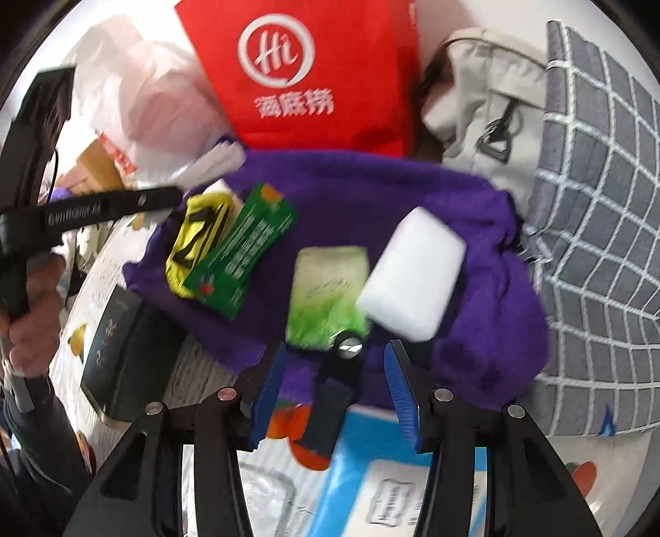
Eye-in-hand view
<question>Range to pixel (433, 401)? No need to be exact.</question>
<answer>0.07 m</answer>
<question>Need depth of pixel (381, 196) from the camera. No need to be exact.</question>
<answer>0.24 m</answer>
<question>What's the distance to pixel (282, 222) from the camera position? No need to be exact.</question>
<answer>0.24 m</answer>
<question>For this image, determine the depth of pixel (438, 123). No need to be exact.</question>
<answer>0.20 m</answer>
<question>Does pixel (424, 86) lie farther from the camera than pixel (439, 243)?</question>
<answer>Yes</answer>
